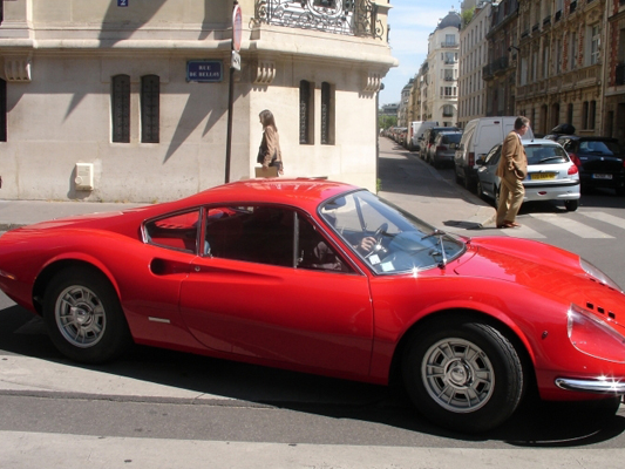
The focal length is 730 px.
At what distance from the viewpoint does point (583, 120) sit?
4199cm

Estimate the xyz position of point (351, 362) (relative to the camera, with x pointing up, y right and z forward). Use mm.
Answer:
(-754, 228, 4309)

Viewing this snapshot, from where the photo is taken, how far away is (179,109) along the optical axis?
14.8 meters

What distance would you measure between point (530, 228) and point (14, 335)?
31.6ft

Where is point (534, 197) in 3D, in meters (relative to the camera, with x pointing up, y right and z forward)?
(0.77, 4.62, 15.23)

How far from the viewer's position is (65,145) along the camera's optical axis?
1497 cm

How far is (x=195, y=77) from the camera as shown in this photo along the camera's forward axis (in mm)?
14580

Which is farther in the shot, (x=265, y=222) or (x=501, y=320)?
(x=265, y=222)

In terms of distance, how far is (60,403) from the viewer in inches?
179

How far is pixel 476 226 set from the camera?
43.1 ft

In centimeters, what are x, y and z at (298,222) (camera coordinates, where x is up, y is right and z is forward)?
(8, -9, 465)

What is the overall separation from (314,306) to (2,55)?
12640mm

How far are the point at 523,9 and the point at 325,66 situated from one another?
1861 inches

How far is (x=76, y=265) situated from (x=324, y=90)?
11.7m

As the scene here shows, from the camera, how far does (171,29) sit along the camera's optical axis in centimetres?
1462

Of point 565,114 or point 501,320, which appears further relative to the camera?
point 565,114

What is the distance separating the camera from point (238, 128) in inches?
580

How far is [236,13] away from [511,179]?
5379mm

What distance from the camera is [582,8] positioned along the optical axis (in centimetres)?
4240

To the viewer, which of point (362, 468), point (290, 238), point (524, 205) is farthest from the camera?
point (524, 205)

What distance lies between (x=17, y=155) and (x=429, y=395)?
511 inches

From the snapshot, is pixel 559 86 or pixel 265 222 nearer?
pixel 265 222

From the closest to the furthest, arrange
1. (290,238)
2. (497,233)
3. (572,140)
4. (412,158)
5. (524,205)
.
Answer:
1. (290,238)
2. (497,233)
3. (524,205)
4. (572,140)
5. (412,158)
